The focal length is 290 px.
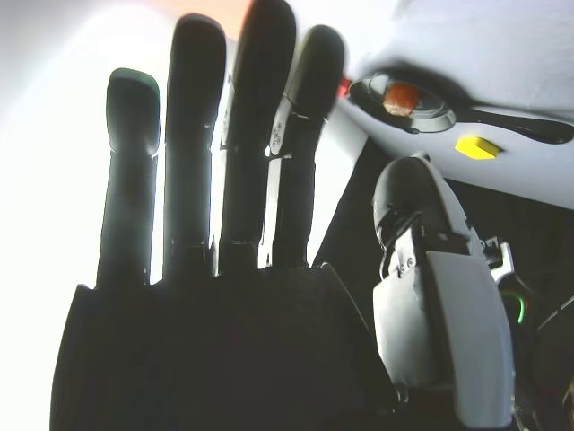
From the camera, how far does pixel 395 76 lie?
34.2 centimetres

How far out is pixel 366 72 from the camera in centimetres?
36.1

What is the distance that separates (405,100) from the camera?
1.136 feet

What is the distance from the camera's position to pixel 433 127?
0.395 meters
